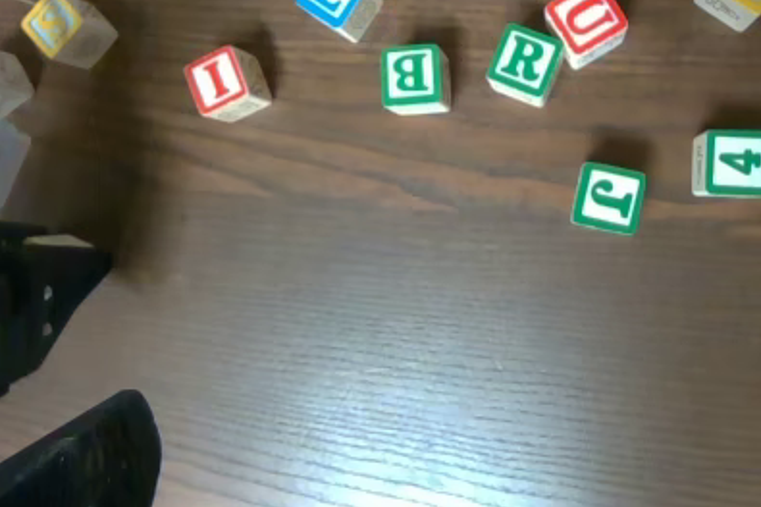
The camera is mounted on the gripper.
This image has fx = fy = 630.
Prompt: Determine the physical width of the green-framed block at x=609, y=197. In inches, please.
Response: I'd estimate 1.2 inches.

